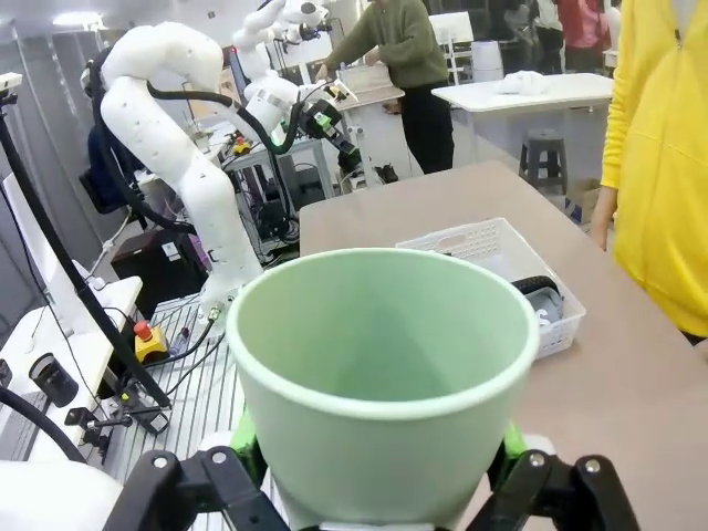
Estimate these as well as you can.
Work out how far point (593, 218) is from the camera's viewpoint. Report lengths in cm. 77.6 centimetres.
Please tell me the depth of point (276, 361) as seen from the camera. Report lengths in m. 0.120 metres.
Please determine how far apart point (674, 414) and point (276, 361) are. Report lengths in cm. 53.6 centimetres.
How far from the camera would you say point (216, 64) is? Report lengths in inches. 30.9 inches.
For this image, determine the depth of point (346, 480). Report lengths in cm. 7.8 centimetres.
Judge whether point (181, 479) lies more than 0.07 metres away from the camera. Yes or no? Yes.
